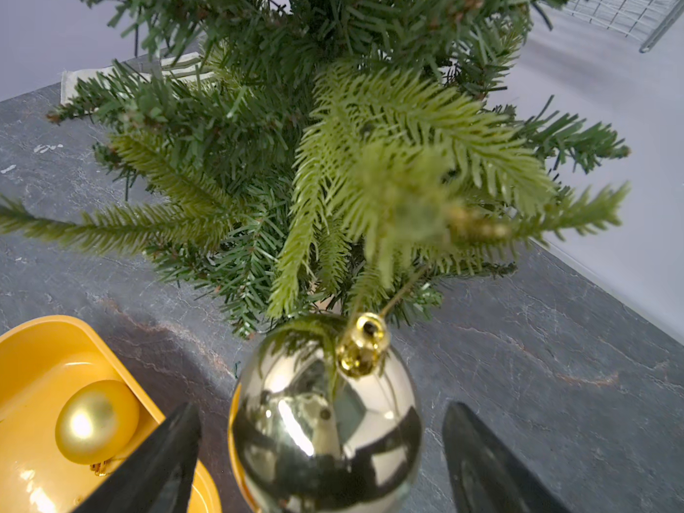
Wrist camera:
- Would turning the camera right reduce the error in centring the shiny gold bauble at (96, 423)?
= no
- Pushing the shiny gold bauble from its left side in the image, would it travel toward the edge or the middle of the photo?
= the middle
